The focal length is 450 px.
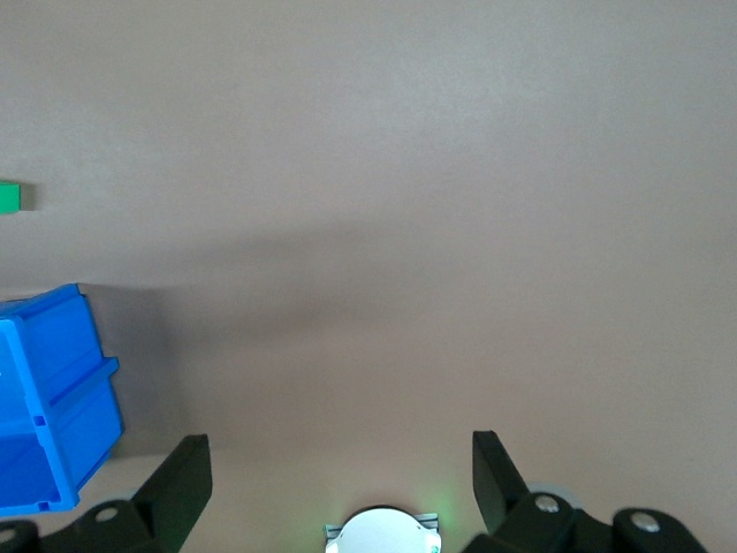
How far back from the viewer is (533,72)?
0.532 meters

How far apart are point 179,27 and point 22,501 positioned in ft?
1.989

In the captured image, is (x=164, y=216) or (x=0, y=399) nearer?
(x=164, y=216)

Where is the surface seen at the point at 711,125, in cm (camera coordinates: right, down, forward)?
(41.9, -18.9, 54.5)

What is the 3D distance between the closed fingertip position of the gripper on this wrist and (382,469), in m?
0.579

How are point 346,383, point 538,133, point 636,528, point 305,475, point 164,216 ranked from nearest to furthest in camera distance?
point 636,528, point 538,133, point 164,216, point 346,383, point 305,475

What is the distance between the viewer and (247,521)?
72.4cm

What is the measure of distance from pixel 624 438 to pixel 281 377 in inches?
20.60

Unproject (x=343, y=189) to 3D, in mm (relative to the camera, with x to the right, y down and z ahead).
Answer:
(-36, -114, 575)

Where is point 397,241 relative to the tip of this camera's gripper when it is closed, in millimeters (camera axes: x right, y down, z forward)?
(46, -109, 429)

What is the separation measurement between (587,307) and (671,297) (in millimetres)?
115

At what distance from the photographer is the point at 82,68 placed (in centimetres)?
54.1

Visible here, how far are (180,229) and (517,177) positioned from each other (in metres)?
0.447

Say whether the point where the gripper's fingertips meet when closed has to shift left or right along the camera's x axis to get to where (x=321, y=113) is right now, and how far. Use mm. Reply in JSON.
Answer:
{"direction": "left", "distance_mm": 50}

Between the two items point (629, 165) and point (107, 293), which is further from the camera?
point (107, 293)

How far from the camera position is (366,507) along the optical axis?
0.711m

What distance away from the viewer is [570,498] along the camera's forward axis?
698 mm

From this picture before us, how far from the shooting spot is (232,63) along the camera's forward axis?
53.6cm

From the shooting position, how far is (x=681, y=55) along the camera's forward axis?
52.4cm

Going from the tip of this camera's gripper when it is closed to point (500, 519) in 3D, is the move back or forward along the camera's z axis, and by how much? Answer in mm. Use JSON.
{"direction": "back", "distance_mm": 47}

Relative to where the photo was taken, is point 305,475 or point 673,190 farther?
point 305,475

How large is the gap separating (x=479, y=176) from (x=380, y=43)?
0.659 ft

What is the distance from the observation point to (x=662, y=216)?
1.889 feet

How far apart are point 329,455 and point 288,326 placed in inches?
8.65

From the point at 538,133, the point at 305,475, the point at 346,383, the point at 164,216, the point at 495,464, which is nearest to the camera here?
the point at 495,464

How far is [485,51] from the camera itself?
1.730 ft

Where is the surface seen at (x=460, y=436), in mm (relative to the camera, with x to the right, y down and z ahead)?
(134, 238, 672)
